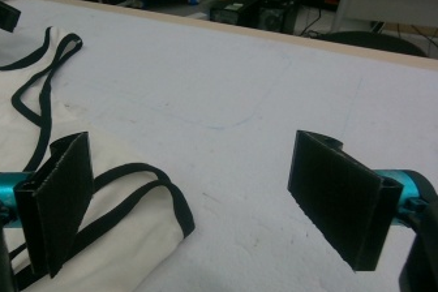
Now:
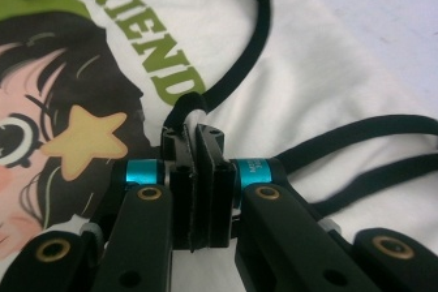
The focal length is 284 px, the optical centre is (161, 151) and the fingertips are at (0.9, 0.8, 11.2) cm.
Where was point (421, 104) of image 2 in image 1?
[149, 154]
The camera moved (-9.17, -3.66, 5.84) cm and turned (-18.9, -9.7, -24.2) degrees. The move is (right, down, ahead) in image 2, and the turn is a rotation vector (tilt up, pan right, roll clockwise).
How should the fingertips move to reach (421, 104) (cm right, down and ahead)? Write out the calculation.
Same point in image 1: (149, 154)
Lens distortion: small
Corrected for the turn = (149, 154) rotated by (18.9, 9.7, 24.2) degrees = (217, 64)
Shift in x = 217 - 421 = -204 px
Pixels from centre = 217 - 161 = 56 px
Depth = (focal length * move right - pixels from centre * move ahead) / shift = (284 * (-9.17) - 56 * 5.84) / (-204) = (-2604.28 - 327.04) / (-204) = -2931.32 / (-204) = 14.4 cm
Right of the camera = (x - centre x) * depth / focal length = (421 - 161) * 14.4 / 284 = 13.2 cm
Down from the camera = (y - centre y) * depth / focal length = (104 - 151) * 14.4 / 284 = -2.4 cm
Offset = (right, down, depth) - fingertips = (13.2, -2.4, 14.4) - (0.9, 0.8, 11.2) = (12.3, -3.2, 3.2) cm
Between the fingers? no
